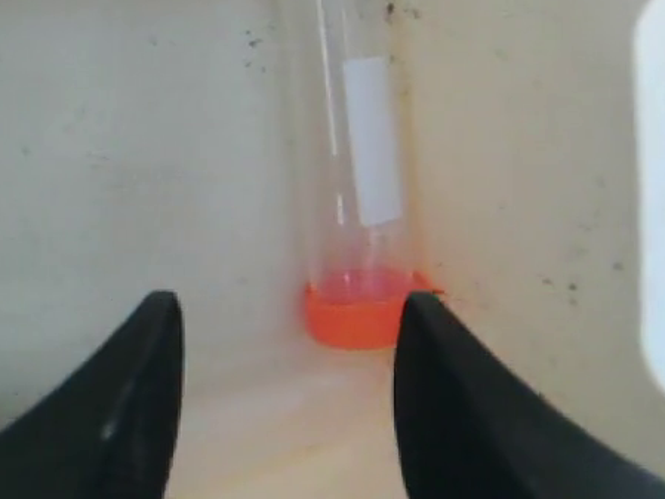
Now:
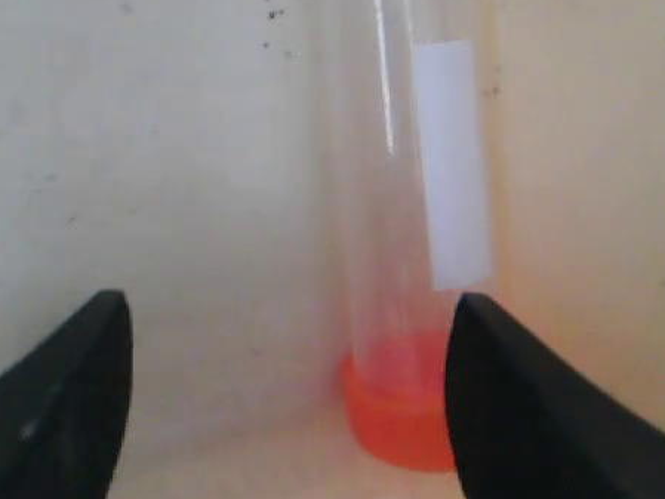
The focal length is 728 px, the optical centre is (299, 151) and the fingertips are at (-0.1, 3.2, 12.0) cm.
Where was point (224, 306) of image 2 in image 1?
[221, 249]
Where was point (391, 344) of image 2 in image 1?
[336, 269]
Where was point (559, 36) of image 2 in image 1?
[444, 51]
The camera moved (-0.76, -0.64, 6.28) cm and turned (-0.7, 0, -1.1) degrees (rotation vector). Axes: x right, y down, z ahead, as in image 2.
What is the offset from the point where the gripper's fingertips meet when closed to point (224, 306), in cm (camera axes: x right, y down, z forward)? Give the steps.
Match in image 1: (221, 249)
Lens distortion: small
Corrected for the turn = (221, 249) rotated by (0.7, 0, 1.1) degrees = (219, 238)
Shift in y = 238 - 306 = -68 px
Pixels from centre = 238 - 151 = 87 px
Depth = (focal length * move down - pixels from centre * move ahead) / shift = (728 * (-0.64) - 87 * 6.28) / (-68) = (-465.92 - 546.36) / (-68) = -1012.28 / (-68) = 14.9 cm
Right of the camera = (x - centre x) * depth / focal length = (224 - 299) * 14.9 / 728 = -1.5 cm
Down from the camera = (y - centre y) * depth / focal length = (306 - 151) * 14.9 / 728 = 3.2 cm
Offset = (right, down, depth) - fingertips = (-1.5, 3.2, 14.9) - (-0.1, 3.2, 12.0) = (-1.4, 0.0, 2.9) cm
Between the fingers? no
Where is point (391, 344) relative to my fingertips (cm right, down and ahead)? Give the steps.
Match in image 1: (336, 269)
Lens distortion: small
Corrected for the turn = (336, 269) rotated by (0.7, 0, 1.1) degrees = (334, 261)
Shift in y = 261 - 344 = -83 px
Pixels from centre = 261 - 151 = 110 px
Depth = (focal length * move down - pixels from centre * move ahead) / shift = (728 * (-0.64) - 110 * 6.28) / (-83) = (-465.92 - 690.8) / (-83) = -1156.72 / (-83) = 13.9 cm
Right of the camera = (x - centre x) * depth / focal length = (391 - 299) * 13.9 / 728 = 1.8 cm
Down from the camera = (y - centre y) * depth / focal length = (344 - 151) * 13.9 / 728 = 3.7 cm
Offset = (right, down, depth) - fingertips = (1.8, 3.7, 13.9) - (-0.1, 3.2, 12.0) = (1.9, 0.5, 1.9) cm
Between the fingers? no
